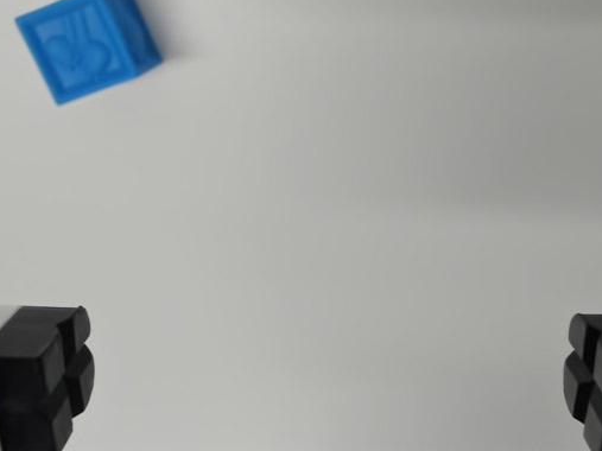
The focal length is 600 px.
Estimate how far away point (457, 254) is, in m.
0.44
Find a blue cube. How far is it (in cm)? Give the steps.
Position in the image: (88, 40)
Opposite edges: (36, 63), (143, 20)
Apparent span = √((143 - 36)² + (63 - 20)²) = 115 px
Physical span ≈ 6.9 cm
Distance from the camera = focal length · physical span / apparent span = 600 · 6.9 / 115 = 36.0 cm
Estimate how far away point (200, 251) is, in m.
0.45
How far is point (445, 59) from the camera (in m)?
0.40
